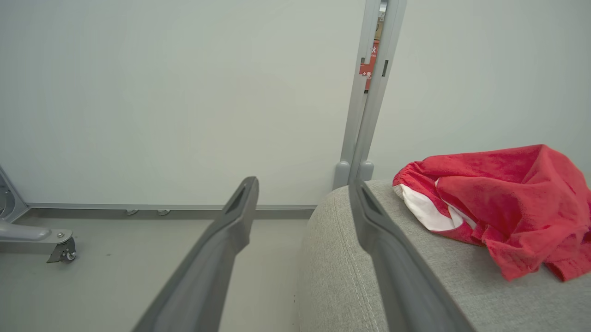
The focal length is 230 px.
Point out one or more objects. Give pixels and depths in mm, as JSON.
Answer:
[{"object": "crumpled red-and-white garment", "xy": [508, 194], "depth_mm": 190}]

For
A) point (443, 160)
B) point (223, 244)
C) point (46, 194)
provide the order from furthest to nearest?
1. point (46, 194)
2. point (443, 160)
3. point (223, 244)

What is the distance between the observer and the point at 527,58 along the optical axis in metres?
0.507

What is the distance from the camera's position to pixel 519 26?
0.470 metres

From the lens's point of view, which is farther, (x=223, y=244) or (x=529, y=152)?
(x=529, y=152)

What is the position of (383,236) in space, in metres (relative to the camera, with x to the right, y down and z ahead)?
(0.029, 0.018, 0.075)

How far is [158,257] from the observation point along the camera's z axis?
631 millimetres

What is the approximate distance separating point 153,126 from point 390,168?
0.649 metres

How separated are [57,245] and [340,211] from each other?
0.754 m

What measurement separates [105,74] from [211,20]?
0.897 feet

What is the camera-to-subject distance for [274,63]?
1.638 ft

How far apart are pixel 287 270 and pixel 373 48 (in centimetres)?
58.8

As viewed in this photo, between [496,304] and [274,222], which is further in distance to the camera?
[274,222]

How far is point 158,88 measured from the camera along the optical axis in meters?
0.510

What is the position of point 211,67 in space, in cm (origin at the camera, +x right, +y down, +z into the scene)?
(-18.9, -25.9, 49.5)

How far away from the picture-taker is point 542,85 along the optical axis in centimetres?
54.3

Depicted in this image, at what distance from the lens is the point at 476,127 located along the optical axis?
60.1 cm

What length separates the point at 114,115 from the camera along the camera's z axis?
53.6 centimetres
